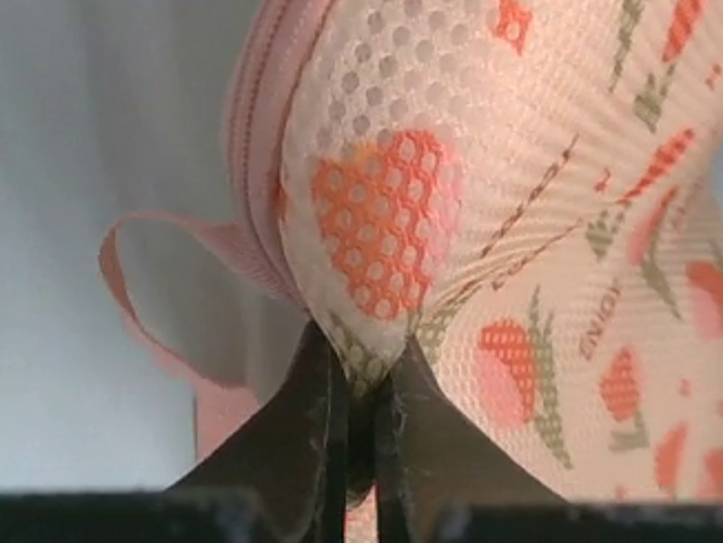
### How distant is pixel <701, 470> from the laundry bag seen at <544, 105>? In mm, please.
191mm

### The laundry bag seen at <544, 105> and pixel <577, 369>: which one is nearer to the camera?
the laundry bag seen at <544, 105>

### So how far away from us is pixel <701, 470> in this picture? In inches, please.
10.8in

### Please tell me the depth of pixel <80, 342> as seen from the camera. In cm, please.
22.1cm

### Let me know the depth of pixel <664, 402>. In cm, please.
24.9cm

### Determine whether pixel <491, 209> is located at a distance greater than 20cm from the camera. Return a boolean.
false

